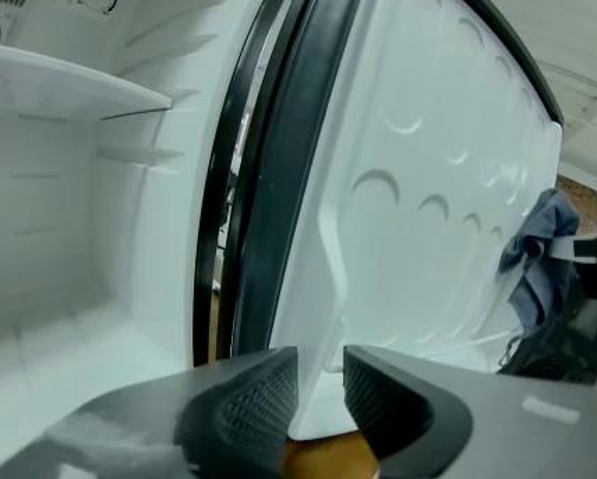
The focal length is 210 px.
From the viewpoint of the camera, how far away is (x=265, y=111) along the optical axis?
10.1 centimetres

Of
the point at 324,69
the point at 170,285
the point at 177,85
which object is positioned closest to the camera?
the point at 324,69

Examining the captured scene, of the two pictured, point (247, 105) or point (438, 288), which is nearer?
point (247, 105)

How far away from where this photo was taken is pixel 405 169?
0.133m

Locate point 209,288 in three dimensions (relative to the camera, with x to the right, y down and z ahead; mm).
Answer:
(-67, 37, 152)

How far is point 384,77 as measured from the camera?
0.111 metres

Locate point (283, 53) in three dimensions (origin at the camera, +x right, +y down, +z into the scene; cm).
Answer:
(-1.0, -10.0, 9.2)

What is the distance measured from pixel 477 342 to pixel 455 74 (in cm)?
34.8

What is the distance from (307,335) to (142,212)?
0.144 metres

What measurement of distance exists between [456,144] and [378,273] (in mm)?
126

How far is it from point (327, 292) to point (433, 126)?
0.145m

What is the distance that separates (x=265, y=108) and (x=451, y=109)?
0.145m

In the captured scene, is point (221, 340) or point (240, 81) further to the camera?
point (221, 340)

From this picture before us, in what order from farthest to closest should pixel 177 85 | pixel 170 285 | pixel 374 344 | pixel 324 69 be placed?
pixel 374 344, pixel 170 285, pixel 177 85, pixel 324 69

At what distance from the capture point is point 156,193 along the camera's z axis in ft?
0.431

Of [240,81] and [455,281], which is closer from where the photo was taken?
[240,81]

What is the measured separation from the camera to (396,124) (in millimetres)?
122

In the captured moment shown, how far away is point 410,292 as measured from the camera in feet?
0.563

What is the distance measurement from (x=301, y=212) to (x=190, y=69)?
12.2 centimetres

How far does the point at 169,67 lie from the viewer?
0.379 feet

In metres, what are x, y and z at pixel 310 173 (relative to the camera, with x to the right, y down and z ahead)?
(0.006, -0.036, 0.112)

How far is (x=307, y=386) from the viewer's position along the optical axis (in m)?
0.108

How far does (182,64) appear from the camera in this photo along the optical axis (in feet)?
0.363
